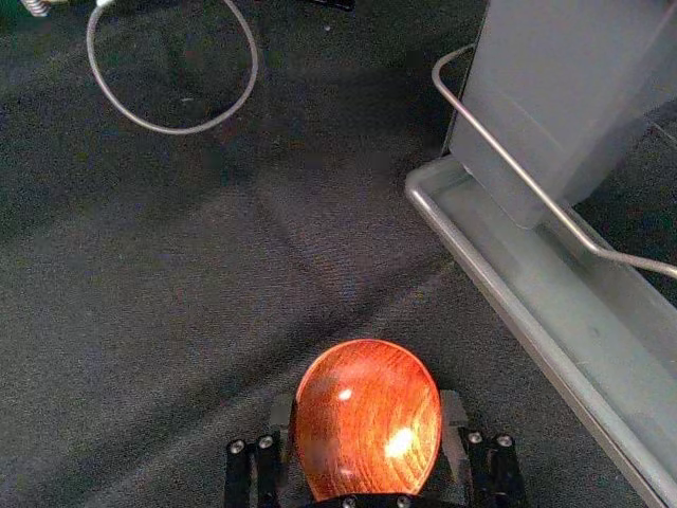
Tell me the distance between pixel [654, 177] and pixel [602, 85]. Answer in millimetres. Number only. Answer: 174
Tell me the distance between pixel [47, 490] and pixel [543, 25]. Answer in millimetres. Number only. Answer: 262
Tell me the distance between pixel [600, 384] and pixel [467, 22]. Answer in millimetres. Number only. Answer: 272
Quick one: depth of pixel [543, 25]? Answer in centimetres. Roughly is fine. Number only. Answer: 13
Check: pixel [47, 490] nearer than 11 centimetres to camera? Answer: No
